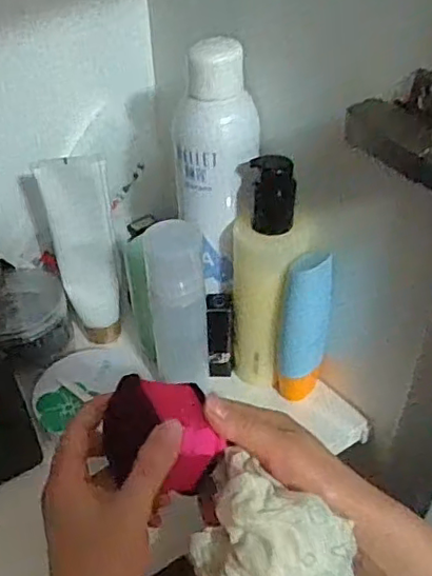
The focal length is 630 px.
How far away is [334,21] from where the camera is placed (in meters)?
0.38

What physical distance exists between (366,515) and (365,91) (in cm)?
23.2

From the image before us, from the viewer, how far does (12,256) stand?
53.0 cm

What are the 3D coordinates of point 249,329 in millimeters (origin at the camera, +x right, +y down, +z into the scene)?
(24, 33, 468)

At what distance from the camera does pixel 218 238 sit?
0.46m

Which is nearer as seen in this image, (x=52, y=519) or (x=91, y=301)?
(x=52, y=519)

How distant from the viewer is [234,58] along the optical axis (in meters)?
0.41

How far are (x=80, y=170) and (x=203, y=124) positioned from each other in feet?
0.30

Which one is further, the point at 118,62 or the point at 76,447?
the point at 118,62

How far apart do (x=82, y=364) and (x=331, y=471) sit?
9.23 inches

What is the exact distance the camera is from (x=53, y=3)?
0.48 meters

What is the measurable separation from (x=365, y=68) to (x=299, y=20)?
0.196 feet

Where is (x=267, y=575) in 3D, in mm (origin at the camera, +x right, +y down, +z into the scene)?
(26, 145, 300)

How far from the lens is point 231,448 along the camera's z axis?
14.01 inches

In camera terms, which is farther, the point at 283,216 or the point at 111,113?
the point at 111,113

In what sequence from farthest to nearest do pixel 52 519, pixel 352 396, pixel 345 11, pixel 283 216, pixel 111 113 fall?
pixel 111 113
pixel 352 396
pixel 283 216
pixel 345 11
pixel 52 519

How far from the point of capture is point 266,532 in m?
0.30

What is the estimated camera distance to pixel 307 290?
1.426 ft

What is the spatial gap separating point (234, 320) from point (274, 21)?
195 mm

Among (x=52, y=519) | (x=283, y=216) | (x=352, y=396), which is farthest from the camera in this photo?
(x=352, y=396)

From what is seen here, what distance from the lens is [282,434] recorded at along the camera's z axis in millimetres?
356

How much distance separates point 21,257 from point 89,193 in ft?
0.35

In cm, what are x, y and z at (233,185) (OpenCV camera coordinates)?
(1.0, -6.6, 44.3)
